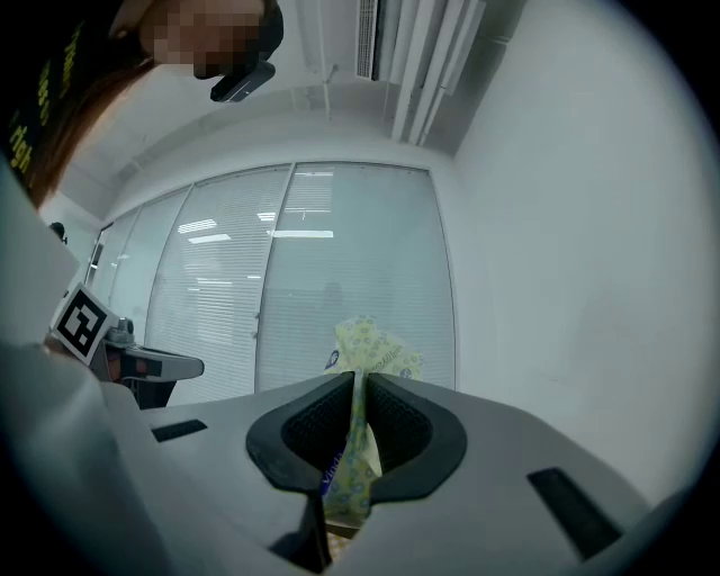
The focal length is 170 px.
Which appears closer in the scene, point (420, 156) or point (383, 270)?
point (383, 270)

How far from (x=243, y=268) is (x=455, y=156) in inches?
76.20

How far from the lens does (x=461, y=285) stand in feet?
2.961

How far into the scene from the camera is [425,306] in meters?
0.878

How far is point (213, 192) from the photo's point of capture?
1059mm

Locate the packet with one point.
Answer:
[371,343]

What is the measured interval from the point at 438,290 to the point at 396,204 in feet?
2.050

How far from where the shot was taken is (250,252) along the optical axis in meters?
0.925

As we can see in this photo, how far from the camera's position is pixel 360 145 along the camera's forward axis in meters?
1.211

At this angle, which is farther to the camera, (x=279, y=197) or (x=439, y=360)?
(x=279, y=197)

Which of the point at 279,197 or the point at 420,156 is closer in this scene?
the point at 279,197

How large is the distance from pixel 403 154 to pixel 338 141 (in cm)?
58.6

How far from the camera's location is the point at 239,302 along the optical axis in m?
0.846

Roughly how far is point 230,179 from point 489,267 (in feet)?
6.886

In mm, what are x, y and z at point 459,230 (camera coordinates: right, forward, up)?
(660, 1010, 390)

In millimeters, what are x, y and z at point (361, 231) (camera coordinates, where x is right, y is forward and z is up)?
(6, 985, 342)

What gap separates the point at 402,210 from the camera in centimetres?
103.7

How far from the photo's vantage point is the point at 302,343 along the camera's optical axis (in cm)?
81.3
